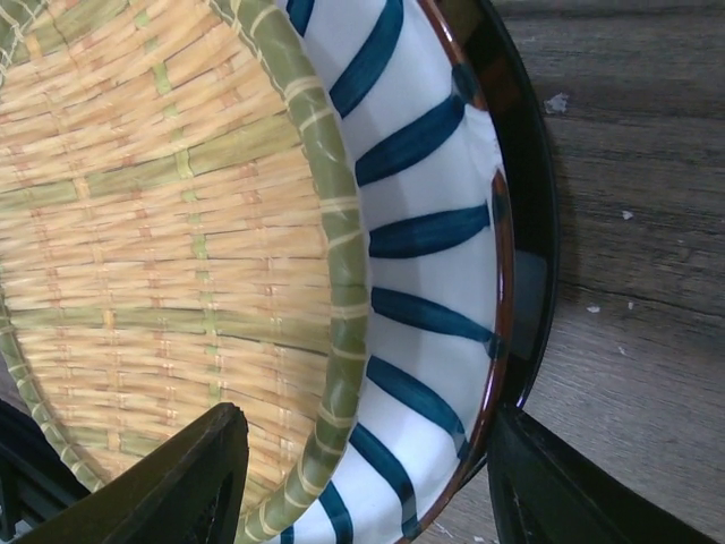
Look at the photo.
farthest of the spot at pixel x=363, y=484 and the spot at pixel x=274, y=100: The spot at pixel x=363, y=484
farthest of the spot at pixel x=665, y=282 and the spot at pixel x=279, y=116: The spot at pixel x=665, y=282
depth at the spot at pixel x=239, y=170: 10.7 cm
